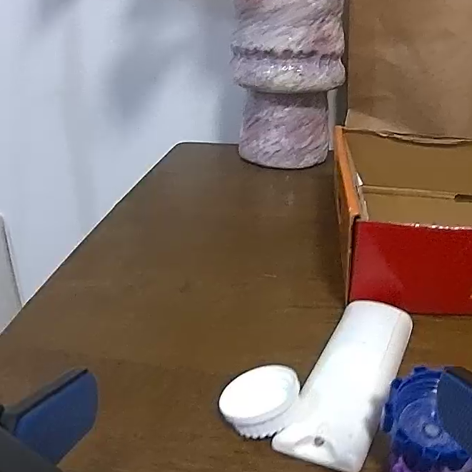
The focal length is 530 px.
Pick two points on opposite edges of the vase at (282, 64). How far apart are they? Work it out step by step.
Real size ≈ 12.6 cm
Endpoints: (232, 64), (343, 64)
Apparent size = 343 - 232 = 111 px
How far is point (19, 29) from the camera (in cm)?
70.9
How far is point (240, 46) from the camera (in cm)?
56.7
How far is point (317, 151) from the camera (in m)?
0.626
